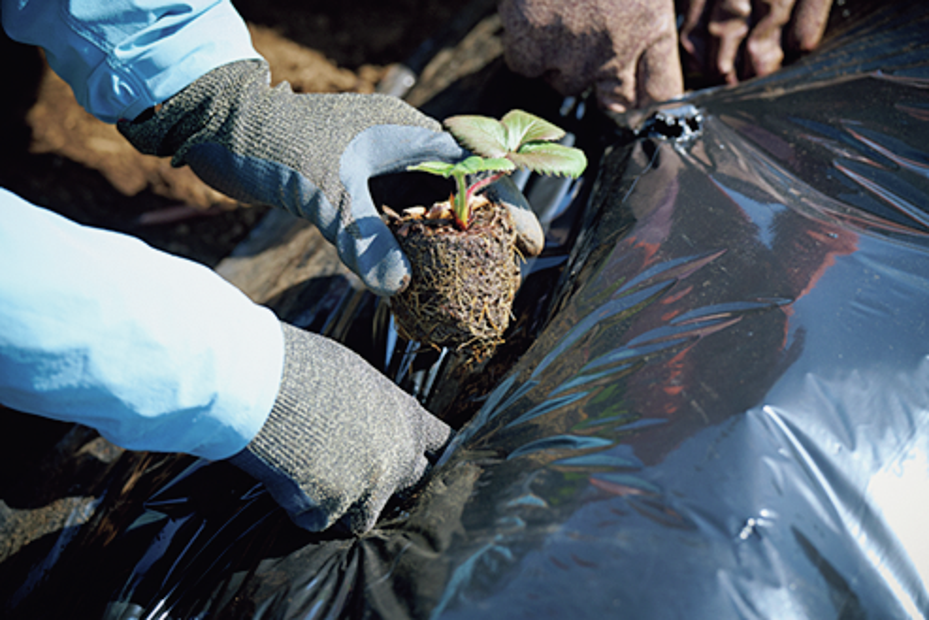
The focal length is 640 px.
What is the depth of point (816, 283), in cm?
28.2
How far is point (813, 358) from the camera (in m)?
0.259
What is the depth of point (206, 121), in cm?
34.3
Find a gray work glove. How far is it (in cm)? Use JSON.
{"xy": [300, 155], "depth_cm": 32.7}
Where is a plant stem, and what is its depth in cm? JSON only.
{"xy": [462, 202], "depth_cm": 32.0}
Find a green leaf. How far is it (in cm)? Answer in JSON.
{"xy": [551, 159], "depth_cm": 30.9}
